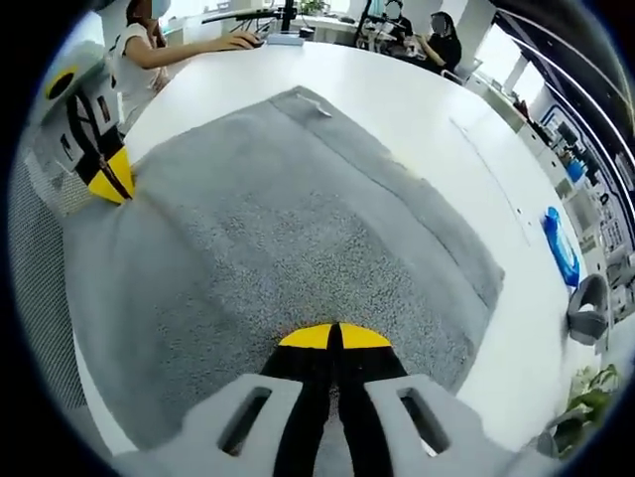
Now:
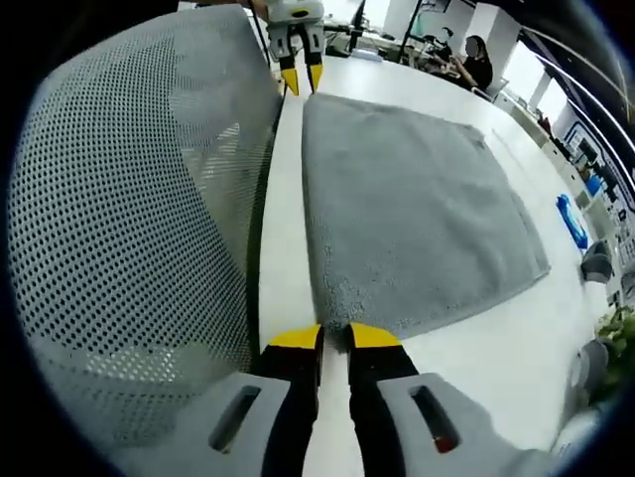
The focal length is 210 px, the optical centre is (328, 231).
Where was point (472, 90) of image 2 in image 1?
[442, 73]
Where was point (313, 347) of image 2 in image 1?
on the gripper
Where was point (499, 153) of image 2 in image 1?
[455, 162]
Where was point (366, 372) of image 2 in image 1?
on the gripper
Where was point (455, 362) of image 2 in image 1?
out of view
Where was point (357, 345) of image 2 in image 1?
on the gripper
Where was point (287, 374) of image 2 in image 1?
on the gripper
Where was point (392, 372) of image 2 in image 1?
on the gripper
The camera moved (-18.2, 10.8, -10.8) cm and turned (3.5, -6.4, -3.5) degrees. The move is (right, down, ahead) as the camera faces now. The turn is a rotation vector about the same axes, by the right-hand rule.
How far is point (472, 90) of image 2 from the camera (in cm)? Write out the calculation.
In image 1: (442, 73)
Lens distortion: too large to triangulate
Estimated depth ~ 136.8 cm
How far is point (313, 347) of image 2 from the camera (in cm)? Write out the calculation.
In image 1: it moves with the camera, so can't triangulate
Estimated depth ~ 8.2 cm
